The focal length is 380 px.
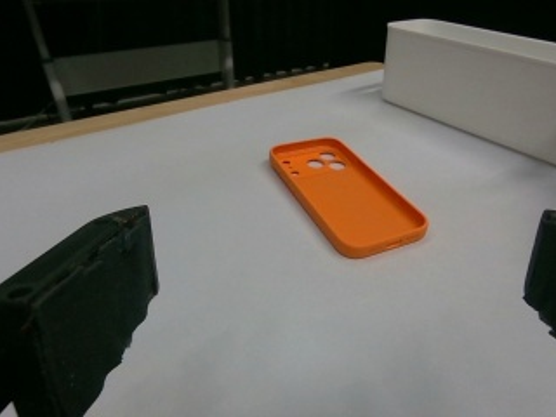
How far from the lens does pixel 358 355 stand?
7.61 inches

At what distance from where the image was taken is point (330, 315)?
215 millimetres

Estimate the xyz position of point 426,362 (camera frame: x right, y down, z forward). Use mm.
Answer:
(77, 80, 190)

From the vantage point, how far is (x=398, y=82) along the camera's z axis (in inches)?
18.32

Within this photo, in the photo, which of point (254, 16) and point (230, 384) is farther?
point (254, 16)

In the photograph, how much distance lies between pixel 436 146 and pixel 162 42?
181.7 cm

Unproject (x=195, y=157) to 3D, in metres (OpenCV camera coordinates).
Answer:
(-0.078, -0.049, 0.367)

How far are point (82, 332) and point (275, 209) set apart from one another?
23.5 cm

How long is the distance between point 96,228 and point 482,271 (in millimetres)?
241

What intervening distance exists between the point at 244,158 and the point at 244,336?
0.649 ft

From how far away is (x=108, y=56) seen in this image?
5.181ft

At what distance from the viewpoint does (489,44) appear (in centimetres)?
44.3

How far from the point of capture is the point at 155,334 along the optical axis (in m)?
0.20

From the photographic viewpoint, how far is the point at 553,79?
12.97 inches

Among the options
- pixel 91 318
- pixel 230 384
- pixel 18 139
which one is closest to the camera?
pixel 91 318

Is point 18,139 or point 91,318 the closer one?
point 91,318

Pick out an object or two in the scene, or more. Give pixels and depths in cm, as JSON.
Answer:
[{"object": "case", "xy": [348, 191], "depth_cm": 31.5}, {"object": "tray", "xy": [501, 86], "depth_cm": 36.8}]

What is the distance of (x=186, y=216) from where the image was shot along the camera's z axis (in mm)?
290
